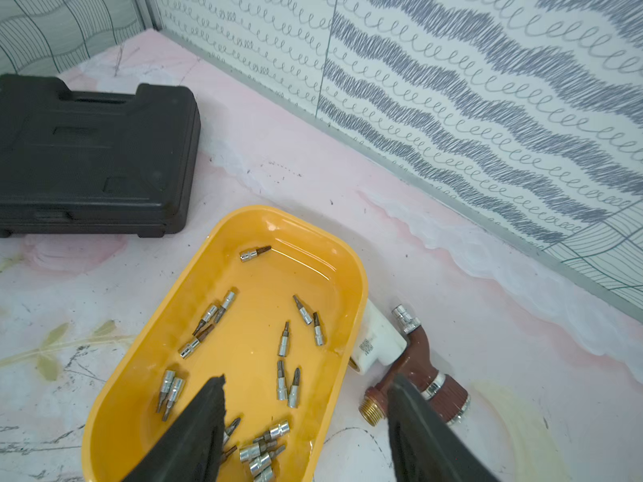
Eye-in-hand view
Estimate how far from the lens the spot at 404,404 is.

~8.4 cm

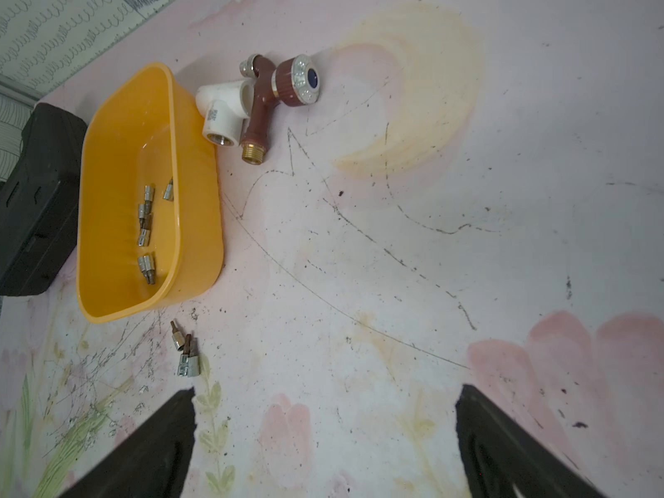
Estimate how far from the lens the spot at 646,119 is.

~17.0 cm

